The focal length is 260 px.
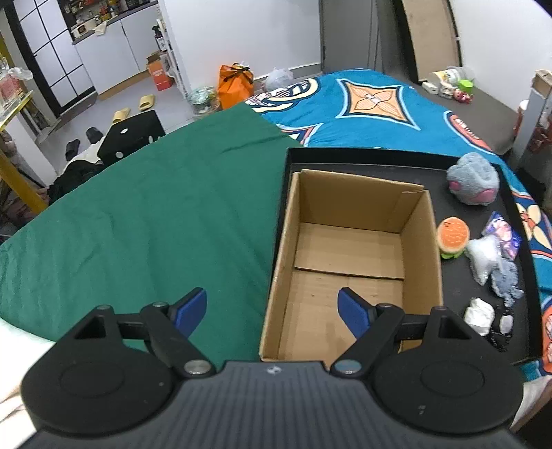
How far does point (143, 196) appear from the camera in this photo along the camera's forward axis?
1.461 feet

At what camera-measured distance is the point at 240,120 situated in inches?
20.63

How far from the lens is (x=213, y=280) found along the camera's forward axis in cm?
33.4

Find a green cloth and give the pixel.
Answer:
[155, 214]

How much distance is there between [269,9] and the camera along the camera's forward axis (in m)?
1.063

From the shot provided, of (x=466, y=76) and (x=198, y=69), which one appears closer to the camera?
(x=466, y=76)

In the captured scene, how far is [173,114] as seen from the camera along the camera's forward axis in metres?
1.427

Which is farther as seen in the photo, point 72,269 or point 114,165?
point 114,165

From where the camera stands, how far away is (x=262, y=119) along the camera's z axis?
51.7 cm

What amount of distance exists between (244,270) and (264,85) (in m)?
1.302

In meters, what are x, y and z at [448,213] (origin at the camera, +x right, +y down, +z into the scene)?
(0.274, -0.026, 0.331)

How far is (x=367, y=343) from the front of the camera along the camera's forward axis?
0.226 ft

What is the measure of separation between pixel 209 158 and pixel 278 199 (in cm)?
17.6

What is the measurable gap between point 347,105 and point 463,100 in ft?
1.449

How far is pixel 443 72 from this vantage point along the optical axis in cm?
57.2

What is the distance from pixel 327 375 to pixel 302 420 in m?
0.016

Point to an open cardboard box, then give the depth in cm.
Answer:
(351, 248), 31.3 cm

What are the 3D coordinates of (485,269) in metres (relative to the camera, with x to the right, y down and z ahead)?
(0.297, 0.055, 0.263)

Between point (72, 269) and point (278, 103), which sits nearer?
point (72, 269)
